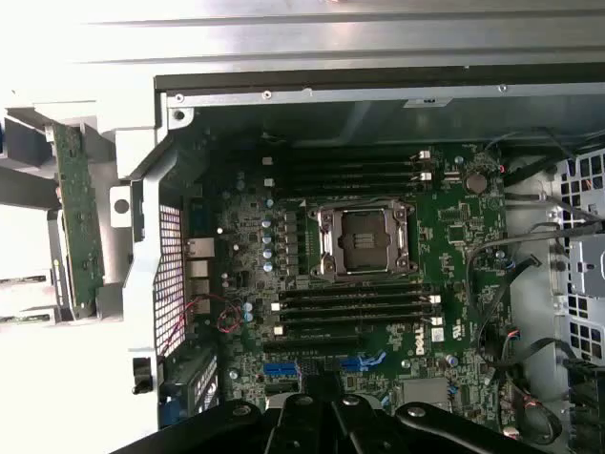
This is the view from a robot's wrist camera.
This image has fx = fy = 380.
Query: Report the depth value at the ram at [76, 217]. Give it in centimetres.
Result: 31.0 centimetres.
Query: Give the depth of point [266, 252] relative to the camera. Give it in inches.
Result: 13.8 inches.
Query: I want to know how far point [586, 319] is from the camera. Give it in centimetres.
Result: 35.5 centimetres.
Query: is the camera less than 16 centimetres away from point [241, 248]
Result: No.
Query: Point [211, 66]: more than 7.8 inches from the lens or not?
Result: Yes.
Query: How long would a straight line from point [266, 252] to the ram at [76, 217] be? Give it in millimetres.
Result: 163 millimetres.
